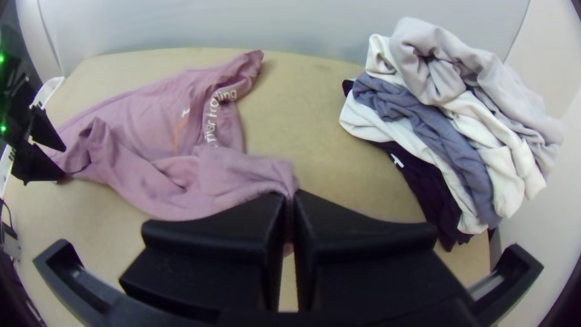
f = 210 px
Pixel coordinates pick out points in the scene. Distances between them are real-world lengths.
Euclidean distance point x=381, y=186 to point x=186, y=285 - 10.5 inches
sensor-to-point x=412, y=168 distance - 9.5 inches
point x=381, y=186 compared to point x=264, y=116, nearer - point x=381, y=186
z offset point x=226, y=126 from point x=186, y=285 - 10.2 inches
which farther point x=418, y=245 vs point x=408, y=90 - point x=408, y=90
